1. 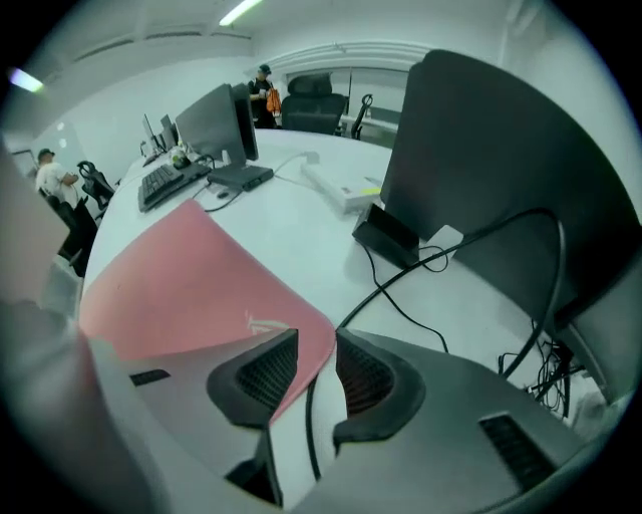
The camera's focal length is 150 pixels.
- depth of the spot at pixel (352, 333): 96 mm
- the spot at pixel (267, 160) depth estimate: 450 mm
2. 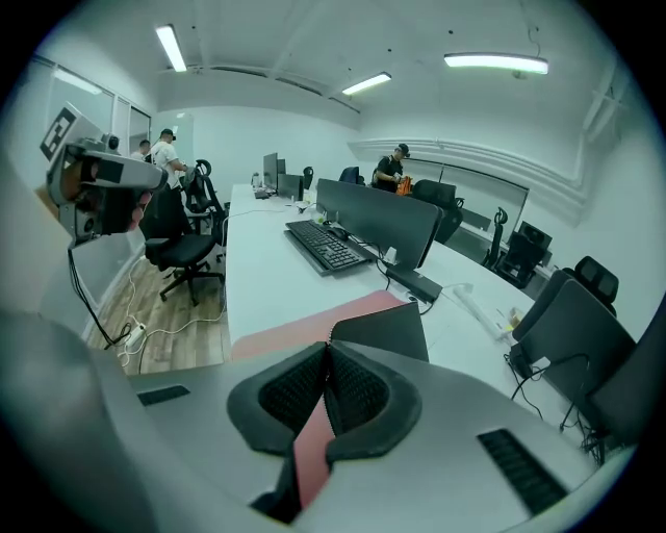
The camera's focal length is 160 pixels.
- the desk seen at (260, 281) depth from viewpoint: 411 mm
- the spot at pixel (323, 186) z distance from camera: 943 mm
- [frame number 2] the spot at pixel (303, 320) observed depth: 325 mm
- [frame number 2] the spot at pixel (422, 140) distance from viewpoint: 2309 mm
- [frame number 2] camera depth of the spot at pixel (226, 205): 3074 mm
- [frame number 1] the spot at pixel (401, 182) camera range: 178 mm
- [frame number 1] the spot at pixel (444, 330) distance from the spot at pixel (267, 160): 610 mm
